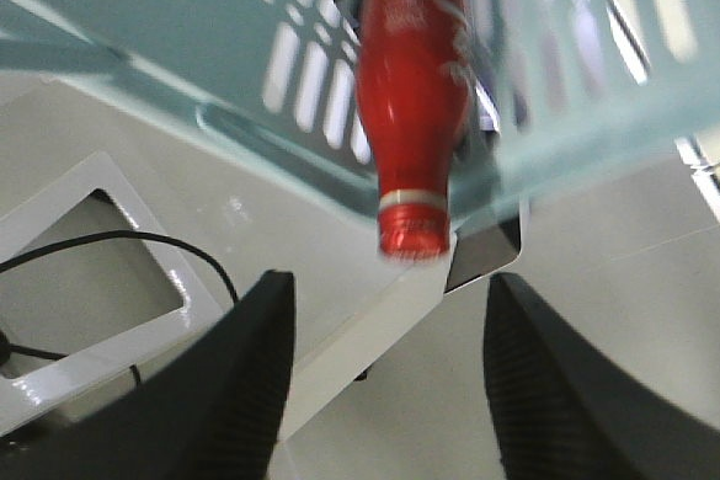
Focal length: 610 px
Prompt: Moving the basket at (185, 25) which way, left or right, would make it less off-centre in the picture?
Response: right

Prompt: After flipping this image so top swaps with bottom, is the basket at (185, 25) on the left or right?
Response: left

